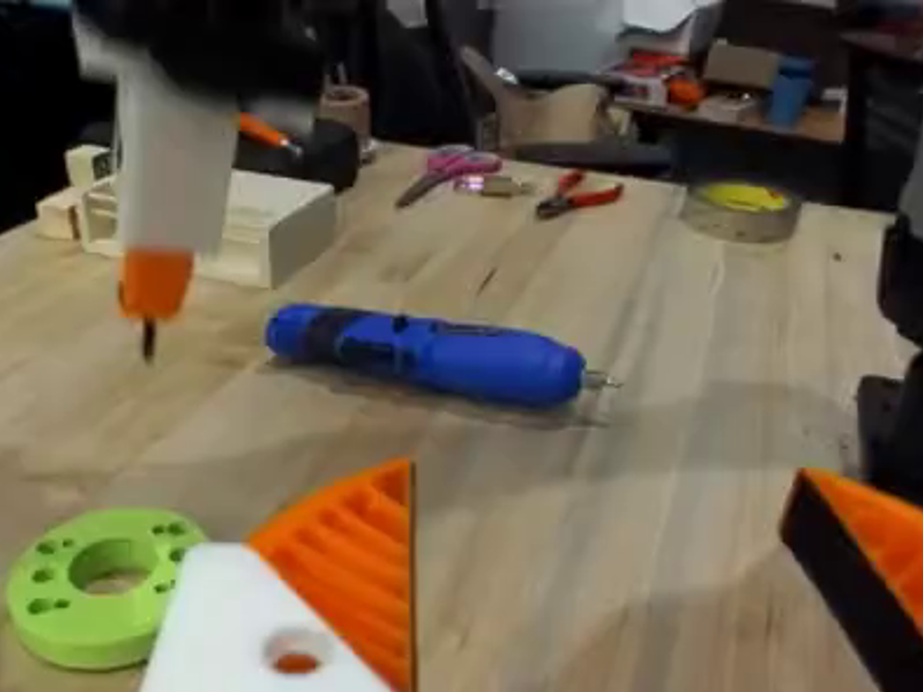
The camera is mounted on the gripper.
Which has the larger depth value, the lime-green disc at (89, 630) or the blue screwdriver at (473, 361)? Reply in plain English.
Of the lime-green disc at (89, 630) and the blue screwdriver at (473, 361), the one with the larger depth is the blue screwdriver.

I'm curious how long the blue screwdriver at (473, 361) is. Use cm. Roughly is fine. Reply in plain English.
The span of the blue screwdriver at (473, 361) along its longest direction is 23 centimeters.

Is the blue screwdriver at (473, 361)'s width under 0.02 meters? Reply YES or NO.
NO.

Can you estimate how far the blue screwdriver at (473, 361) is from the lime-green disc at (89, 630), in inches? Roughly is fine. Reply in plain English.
The blue screwdriver at (473, 361) lies at a distance from the lime-green disc at (89, 630) of about 11 inches.

